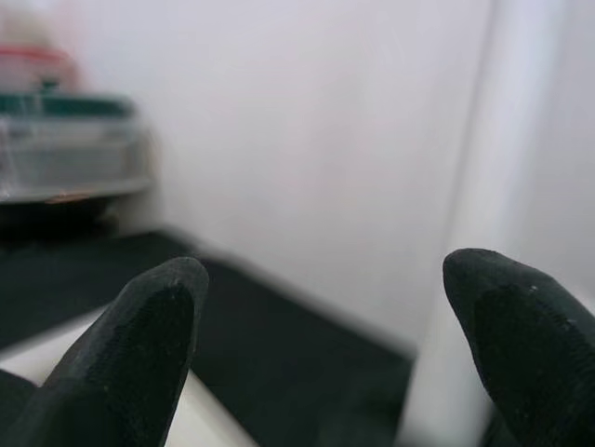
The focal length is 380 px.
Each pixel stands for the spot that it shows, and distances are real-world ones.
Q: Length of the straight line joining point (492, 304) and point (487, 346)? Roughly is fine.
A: Estimated: 10 millimeters.
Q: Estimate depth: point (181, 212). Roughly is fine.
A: The camera is 889 millimeters from point (181, 212).
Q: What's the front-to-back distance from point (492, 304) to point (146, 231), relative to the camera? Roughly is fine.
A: 744 millimeters more distance.
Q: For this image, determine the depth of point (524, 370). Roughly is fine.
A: I'd estimate 71 millimeters.
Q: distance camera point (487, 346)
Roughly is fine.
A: The camera is 82 millimeters from point (487, 346).
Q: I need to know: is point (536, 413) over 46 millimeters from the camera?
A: Yes.
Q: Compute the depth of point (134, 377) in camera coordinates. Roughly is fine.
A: 64 millimeters.
